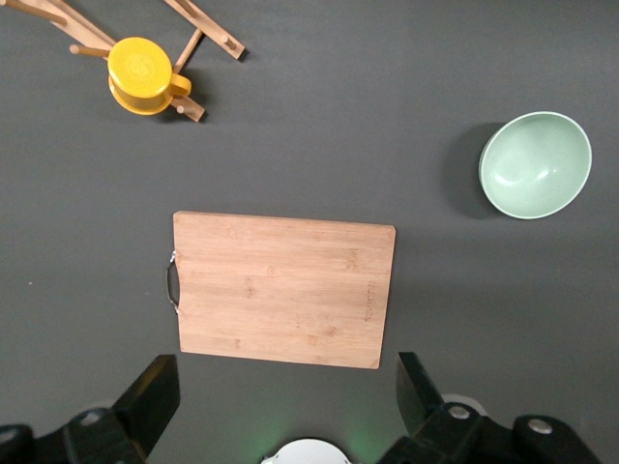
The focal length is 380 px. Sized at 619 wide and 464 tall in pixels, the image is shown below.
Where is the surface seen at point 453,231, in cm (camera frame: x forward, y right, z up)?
(55.3, 20.8, 0.7)

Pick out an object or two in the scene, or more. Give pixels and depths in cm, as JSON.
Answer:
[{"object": "board", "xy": [282, 288], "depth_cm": 58.0}, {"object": "yellow cup", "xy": [141, 73], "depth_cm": 42.2}, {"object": "bowl", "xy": [534, 164], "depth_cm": 51.2}, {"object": "wooden rack", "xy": [195, 39], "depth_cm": 49.6}]

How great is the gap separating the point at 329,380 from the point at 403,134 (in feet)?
1.354

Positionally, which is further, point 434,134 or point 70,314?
point 70,314

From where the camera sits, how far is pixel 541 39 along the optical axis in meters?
0.479

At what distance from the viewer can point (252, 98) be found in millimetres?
520

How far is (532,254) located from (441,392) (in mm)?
270

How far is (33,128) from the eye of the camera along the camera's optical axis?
549 mm

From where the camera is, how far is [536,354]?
0.597m

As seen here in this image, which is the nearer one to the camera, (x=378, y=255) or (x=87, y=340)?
(x=378, y=255)

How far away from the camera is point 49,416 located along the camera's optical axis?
2.263 feet

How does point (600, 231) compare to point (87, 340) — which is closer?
point (600, 231)

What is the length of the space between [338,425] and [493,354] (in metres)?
0.291

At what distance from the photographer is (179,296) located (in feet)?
1.983

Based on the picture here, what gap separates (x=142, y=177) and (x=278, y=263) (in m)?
0.241

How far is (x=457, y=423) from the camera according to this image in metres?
0.100

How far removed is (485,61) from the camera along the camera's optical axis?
490 millimetres

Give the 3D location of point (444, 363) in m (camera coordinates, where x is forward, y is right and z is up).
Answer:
(0.611, 0.216, -0.210)
